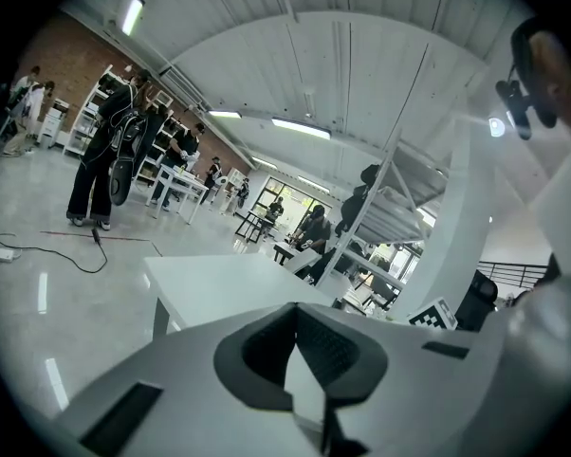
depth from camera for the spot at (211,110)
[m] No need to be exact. Approximately 3.0 meters.
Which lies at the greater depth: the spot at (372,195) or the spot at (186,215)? Probably the spot at (186,215).
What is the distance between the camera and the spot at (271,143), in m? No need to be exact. Maybe 4.1 meters.
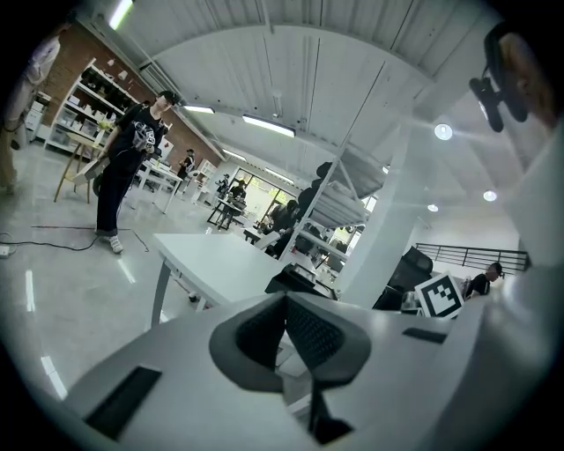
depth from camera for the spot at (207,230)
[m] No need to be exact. Approximately 2.9 meters.
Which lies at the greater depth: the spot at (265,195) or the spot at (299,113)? Probably the spot at (265,195).
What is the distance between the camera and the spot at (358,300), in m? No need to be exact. Maybe 0.7 meters.
